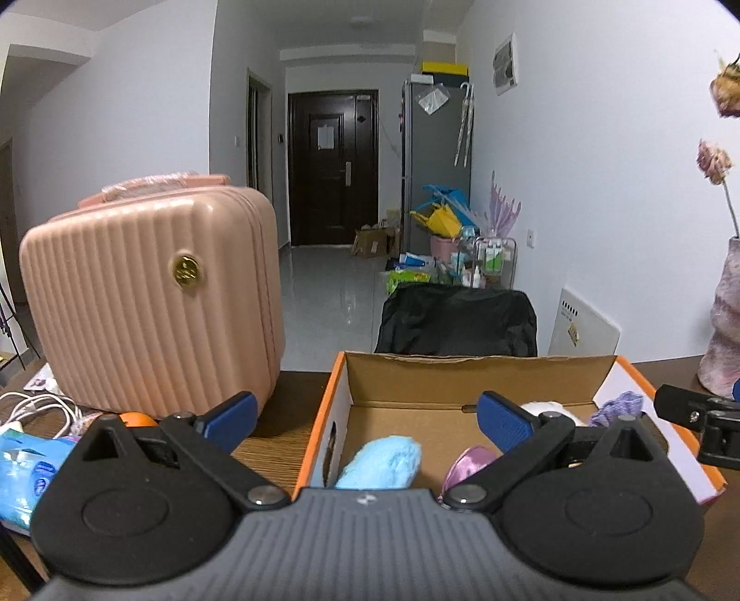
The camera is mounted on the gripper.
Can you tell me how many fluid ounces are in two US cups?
16 fluid ounces

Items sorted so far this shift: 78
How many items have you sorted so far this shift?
78 items

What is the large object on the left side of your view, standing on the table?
It is a pink hard-shell case with vertical ridges.

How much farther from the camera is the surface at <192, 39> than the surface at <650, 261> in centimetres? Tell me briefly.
Depth difference is 98.7cm.

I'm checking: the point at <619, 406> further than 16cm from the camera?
Yes.

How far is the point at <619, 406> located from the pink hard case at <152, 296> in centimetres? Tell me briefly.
roughly 38.1cm

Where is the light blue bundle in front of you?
The light blue bundle is in the open cardboard box.

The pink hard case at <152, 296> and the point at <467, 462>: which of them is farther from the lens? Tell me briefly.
It would be the pink hard case.

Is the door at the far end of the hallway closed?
Yes, it's closed.

